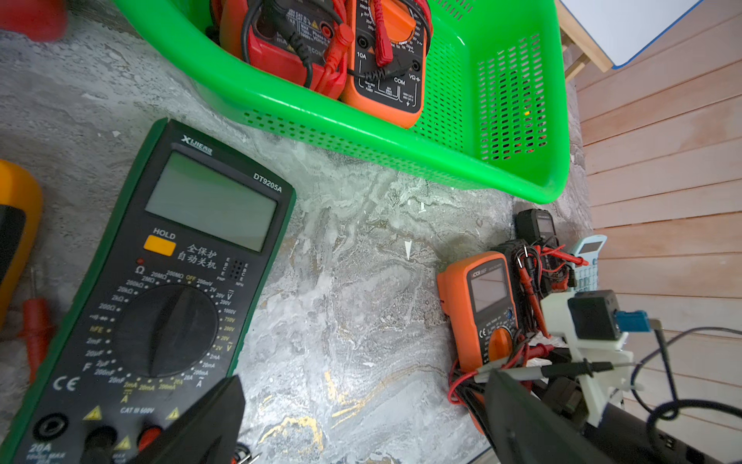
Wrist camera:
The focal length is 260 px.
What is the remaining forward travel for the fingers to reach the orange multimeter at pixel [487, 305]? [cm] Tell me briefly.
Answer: 14.6 cm more.
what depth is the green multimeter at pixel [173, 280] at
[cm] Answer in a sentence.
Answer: The green multimeter at pixel [173, 280] sits about 13.6 cm away.
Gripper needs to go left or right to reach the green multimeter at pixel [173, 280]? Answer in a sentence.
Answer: I'd say left.
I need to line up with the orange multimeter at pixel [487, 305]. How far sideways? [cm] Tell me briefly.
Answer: Around 12.7 cm to the right.
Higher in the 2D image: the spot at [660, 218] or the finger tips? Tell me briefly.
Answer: In the 2D image, the spot at [660, 218] appears higher than the finger tips.
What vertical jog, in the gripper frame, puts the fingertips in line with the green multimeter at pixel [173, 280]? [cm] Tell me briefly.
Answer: Just 0.8 cm up.
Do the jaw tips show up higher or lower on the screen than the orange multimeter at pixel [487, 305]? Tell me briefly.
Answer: The jaw tips are lower in the photo.
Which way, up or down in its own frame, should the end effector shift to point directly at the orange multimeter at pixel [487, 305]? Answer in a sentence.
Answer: In the tool frame, pointing straight at the orange multimeter at pixel [487, 305] requires the gripper to move down.
